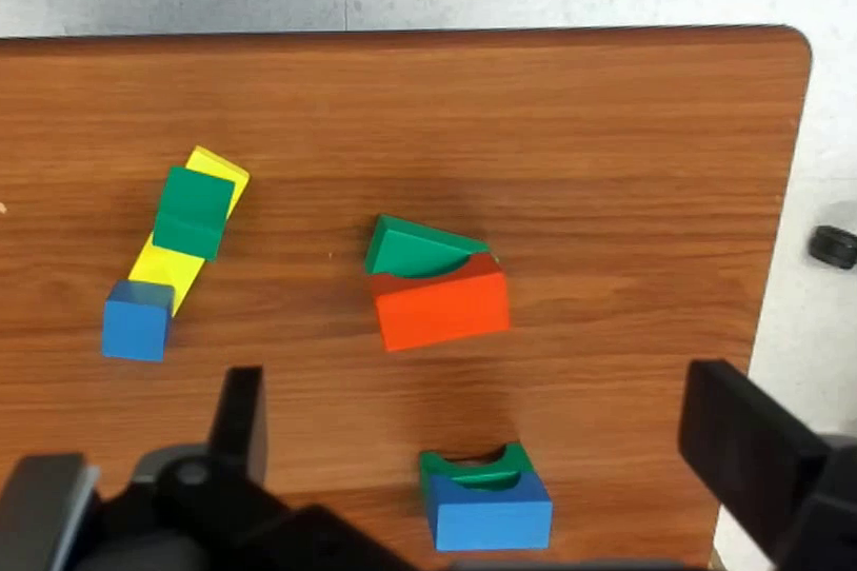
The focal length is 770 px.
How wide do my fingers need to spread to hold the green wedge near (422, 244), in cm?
2.6 centimetres
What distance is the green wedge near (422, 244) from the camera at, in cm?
38.4 centimetres
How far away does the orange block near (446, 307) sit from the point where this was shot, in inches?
14.8 inches
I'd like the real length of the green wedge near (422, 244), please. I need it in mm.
47 millimetres
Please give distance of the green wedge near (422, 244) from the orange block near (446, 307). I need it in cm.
3.4 centimetres
